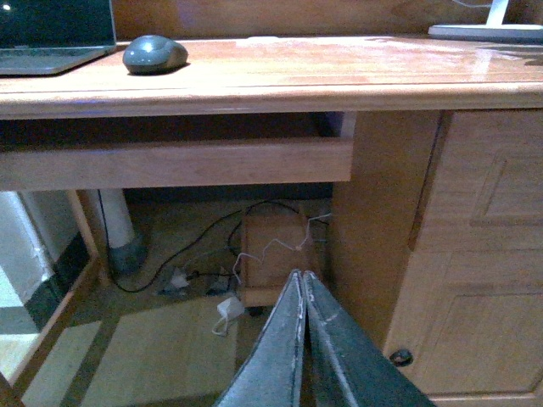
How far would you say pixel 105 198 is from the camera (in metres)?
1.032

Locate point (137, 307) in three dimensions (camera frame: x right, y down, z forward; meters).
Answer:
(-0.411, 0.307, 1.032)

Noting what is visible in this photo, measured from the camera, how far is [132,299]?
1056 mm

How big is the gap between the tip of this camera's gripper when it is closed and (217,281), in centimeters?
104.7

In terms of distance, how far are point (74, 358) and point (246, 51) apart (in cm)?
89.7

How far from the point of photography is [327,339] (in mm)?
72

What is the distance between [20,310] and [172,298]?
0.390 meters

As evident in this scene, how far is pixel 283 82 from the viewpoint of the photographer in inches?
13.79

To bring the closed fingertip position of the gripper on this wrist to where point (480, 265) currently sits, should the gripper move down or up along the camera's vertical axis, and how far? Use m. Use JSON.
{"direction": "down", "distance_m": 0.062}

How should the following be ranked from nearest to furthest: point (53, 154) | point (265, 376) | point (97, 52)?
point (265, 376) → point (53, 154) → point (97, 52)

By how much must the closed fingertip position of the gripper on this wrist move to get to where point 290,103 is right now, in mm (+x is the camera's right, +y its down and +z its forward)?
(11, -125, 232)

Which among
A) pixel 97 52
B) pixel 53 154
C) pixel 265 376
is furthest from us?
pixel 97 52

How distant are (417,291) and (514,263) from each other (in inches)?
5.47

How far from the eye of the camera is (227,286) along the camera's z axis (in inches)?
43.13

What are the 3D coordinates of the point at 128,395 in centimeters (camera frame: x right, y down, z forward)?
(-35.3, 46.4, 82.5)

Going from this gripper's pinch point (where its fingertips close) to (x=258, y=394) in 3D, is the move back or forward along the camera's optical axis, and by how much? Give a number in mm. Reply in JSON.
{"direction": "back", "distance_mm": 42}

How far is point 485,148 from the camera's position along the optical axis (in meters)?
0.381

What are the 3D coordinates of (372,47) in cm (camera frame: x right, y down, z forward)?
(16.6, -26.3, 55.3)

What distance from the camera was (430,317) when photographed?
549 mm

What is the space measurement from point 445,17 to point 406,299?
68.1cm

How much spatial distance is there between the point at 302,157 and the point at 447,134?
165mm

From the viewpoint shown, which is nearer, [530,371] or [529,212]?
[529,212]

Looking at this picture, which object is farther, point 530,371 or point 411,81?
point 530,371

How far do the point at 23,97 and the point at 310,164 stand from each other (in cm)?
29.6

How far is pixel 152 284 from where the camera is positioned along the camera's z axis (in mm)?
1110

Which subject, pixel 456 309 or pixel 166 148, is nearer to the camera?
pixel 166 148

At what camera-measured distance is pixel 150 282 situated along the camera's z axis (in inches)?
43.82
